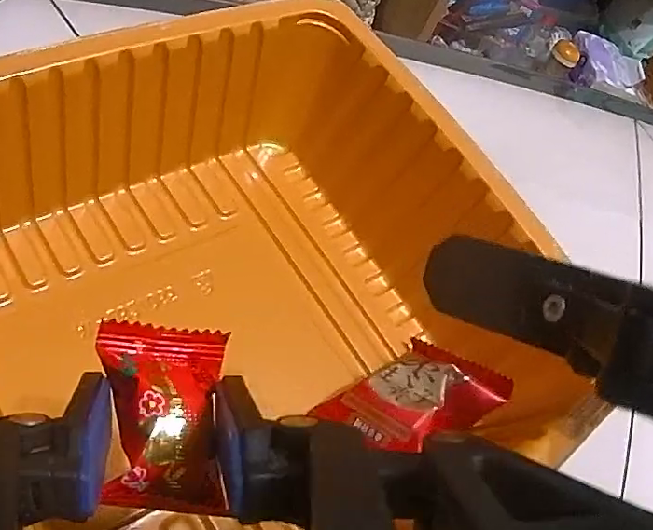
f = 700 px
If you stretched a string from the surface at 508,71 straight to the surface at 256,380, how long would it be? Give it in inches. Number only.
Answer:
12.4
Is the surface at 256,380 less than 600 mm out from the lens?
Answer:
yes
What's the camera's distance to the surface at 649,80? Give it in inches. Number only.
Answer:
47.8
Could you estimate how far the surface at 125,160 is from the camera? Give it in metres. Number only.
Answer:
0.272
